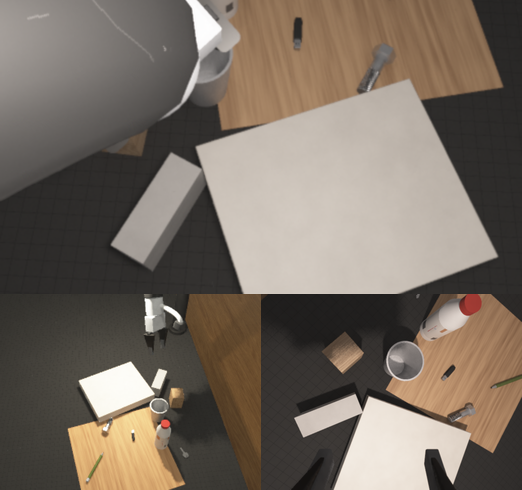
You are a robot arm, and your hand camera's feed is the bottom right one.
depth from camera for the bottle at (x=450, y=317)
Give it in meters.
about 0.287 m

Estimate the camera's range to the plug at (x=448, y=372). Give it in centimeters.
about 40.4 cm

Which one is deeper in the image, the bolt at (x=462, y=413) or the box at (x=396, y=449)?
the bolt

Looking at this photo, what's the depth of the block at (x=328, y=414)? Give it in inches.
about 12.0 in

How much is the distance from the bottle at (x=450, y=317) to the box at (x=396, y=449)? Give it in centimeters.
about 26.9 cm

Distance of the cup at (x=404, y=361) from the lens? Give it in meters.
about 0.378 m

